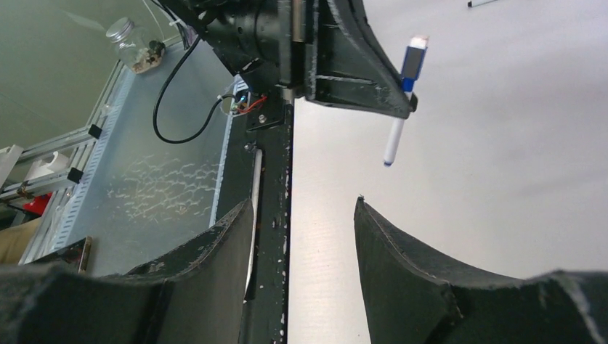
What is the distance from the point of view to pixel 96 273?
51.6 cm

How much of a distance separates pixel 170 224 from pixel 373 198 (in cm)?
32.6

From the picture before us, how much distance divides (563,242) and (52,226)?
0.831 meters

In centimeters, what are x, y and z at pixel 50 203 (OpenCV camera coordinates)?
(-55.3, 6.9, 68.2)

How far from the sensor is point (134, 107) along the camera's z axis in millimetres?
748

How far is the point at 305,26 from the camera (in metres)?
0.228

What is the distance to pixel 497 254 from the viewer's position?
30.9cm

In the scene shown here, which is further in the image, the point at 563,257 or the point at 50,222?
the point at 50,222

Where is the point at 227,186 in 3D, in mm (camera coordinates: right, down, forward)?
(-121, 24, 497)

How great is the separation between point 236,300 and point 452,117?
38.5 cm

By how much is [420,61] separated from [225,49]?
181mm

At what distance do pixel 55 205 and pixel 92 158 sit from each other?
12.2cm

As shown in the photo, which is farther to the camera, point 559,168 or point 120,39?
point 120,39

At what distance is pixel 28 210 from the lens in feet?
2.665

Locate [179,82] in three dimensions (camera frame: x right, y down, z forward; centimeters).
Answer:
(-28.9, -20.8, 72.6)

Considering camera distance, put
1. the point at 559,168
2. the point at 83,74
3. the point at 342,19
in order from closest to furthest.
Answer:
the point at 342,19, the point at 559,168, the point at 83,74

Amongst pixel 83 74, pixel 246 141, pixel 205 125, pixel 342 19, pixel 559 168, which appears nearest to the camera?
pixel 342 19

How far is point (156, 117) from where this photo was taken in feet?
2.254

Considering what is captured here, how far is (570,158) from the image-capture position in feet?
1.071

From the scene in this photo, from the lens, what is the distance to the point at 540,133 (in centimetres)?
35.2

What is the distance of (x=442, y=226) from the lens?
0.344 m

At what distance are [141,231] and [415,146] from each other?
45.3 centimetres
